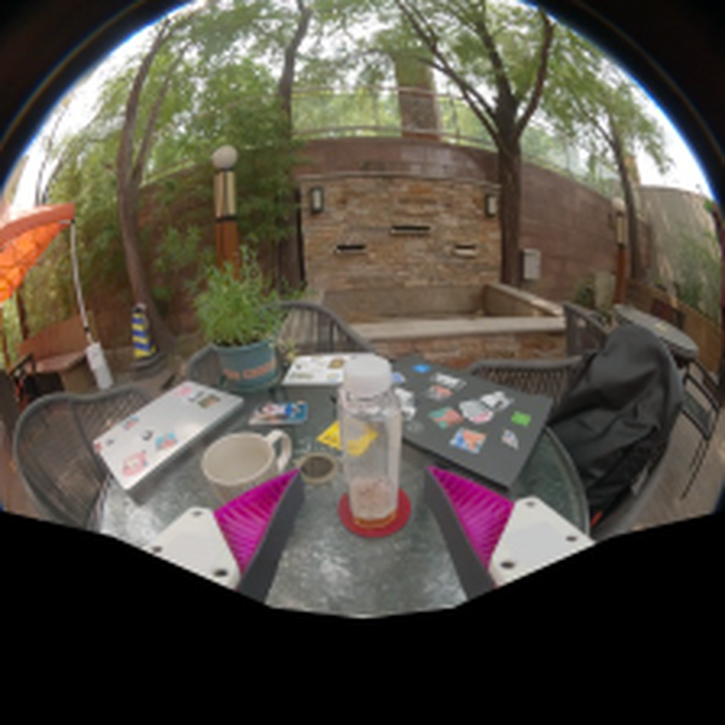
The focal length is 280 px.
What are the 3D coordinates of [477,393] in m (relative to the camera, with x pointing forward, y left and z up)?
(0.512, -0.217, -0.063)

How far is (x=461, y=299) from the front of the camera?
139.51 inches

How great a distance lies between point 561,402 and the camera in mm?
545

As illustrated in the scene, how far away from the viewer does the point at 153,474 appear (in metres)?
0.324

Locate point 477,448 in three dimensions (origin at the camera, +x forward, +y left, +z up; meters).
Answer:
(0.377, -0.166, -0.128)

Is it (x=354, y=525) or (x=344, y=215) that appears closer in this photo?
(x=354, y=525)

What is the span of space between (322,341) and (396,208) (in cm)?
248.7

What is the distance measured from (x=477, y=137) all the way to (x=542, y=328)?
297.8 cm

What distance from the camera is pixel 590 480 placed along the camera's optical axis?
35.9 centimetres

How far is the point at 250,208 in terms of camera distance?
7.257 feet

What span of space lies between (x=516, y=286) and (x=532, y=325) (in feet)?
6.330

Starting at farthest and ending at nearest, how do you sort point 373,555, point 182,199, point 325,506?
1. point 182,199
2. point 325,506
3. point 373,555

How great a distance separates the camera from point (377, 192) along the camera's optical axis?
2.914m

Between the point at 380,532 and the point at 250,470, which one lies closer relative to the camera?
the point at 380,532

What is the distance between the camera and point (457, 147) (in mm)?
2779

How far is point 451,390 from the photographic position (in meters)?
0.528

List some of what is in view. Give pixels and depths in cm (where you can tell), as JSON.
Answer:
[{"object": "brick wall", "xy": [422, 228], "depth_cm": 314.1}, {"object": "glass-topped round table", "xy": [357, 558]}, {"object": "clear plastic bottle", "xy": [370, 445]}, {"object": "red coaster", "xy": [377, 532], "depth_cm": 28.2}, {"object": "potted green plant", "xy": [241, 318], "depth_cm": 52.2}, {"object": "white cup", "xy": [244, 461], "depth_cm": 33.5}]

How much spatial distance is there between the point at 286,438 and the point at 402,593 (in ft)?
0.788
